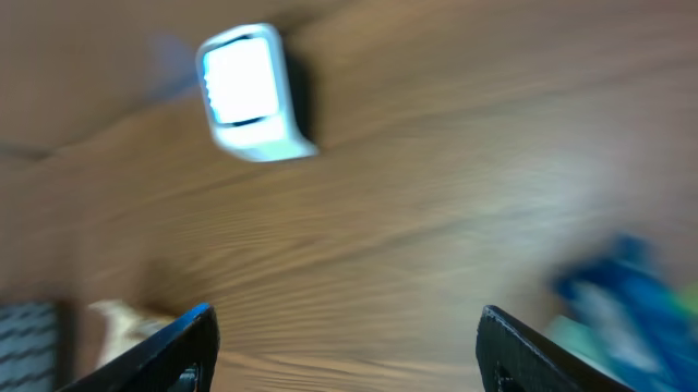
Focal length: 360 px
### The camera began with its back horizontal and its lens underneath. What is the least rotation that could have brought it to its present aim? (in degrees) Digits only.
31

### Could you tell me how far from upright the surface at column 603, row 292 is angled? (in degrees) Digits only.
84

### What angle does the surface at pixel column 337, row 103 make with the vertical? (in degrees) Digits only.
90

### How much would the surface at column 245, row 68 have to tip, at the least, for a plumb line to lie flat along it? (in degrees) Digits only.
71

